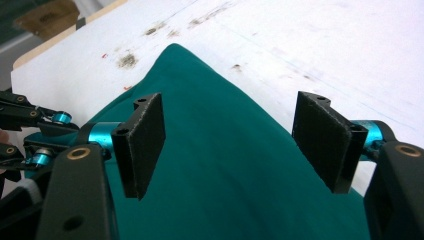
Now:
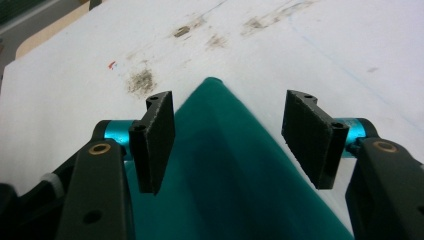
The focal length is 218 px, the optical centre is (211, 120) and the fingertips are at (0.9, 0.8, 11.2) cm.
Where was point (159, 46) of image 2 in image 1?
[137, 41]
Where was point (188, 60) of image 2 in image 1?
[157, 45]
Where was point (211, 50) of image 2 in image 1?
[170, 38]
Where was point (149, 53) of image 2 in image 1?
[130, 45]
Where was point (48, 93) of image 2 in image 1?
[56, 79]
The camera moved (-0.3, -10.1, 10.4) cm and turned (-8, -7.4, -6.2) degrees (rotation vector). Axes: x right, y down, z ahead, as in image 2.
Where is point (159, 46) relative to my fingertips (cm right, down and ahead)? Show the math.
In image 1: (137, 41)
Lens distortion: small
With the camera's turn undone = (137, 41) rotated by (8, 7.4, 6.2) degrees = (174, 1)
Parallax in y = 1 - 46 = -45 px
Pixels from centre = 1 - 120 = -119 px
Depth = (focal length × move down - pixels from centre × move ahead) / parallax = (218 × (-10.1) - (-119) × 10.4) / (-45) = (-2201.8 - (-1237.6)) / (-45) = -964.2 / (-45) = 21.4 cm
Right of the camera = (x - centre x) × depth / focal length = (159 - 211) × 21.4 / 218 = -5.1 cm
Down from the camera = (y - centre y) × depth / focal length = (46 - 120) × 21.4 / 218 = -7.3 cm
From the fingertips = (right, down, depth) - fingertips = (-5.1, -7.3, 21.4) - (0.9, 0.8, 11.2) = (-6.0, -8.1, 10.2) cm
Between the fingers? no
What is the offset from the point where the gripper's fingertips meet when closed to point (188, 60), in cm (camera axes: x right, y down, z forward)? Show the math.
In image 1: (157, 45)
Lens distortion: small
With the camera's turn undone = (157, 45) rotated by (8, 7.4, 6.2) degrees = (194, 7)
Parallax in y = 7 - 60 = -53 px
Pixels from centre = 7 - 120 = -113 px
Depth = (focal length × move down - pixels from centre × move ahead) / parallax = (218 × (-10.1) - (-113) × 10.4) / (-53) = (-2201.8 - (-1175.2)) / (-53) = -1026.6 / (-53) = 19.4 cm
Right of the camera = (x - centre x) × depth / focal length = (188 - 211) × 19.4 / 218 = -2.0 cm
Down from the camera = (y - centre y) × depth / focal length = (60 - 120) × 19.4 / 218 = -5.3 cm
From the fingertips = (right, down, depth) - fingertips = (-2.0, -5.3, 19.4) - (0.9, 0.8, 11.2) = (-2.9, -6.1, 8.2) cm
Between the fingers? no
